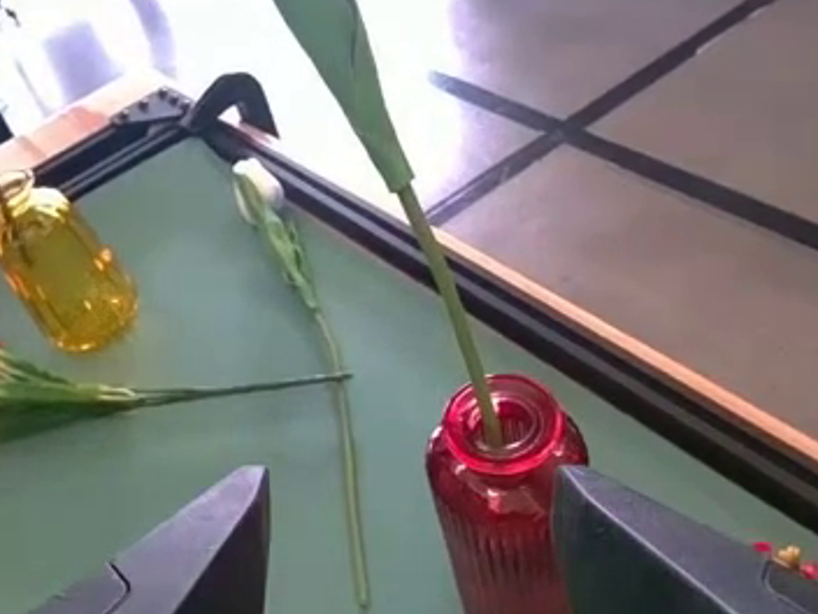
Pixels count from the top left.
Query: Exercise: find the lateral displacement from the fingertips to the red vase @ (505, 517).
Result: Close to 3.3 centimetres to the right.
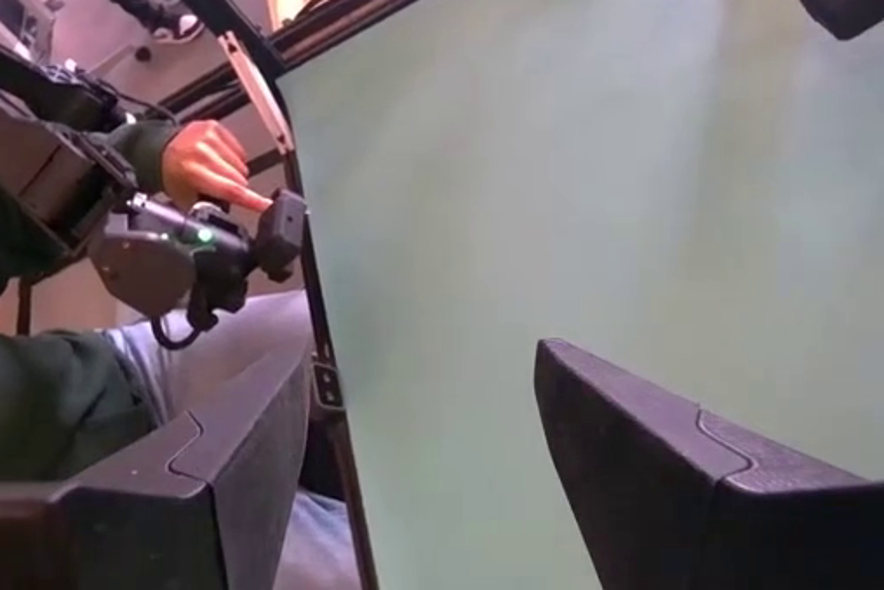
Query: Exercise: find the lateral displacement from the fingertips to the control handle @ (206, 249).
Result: Close to 13.8 centimetres to the left.
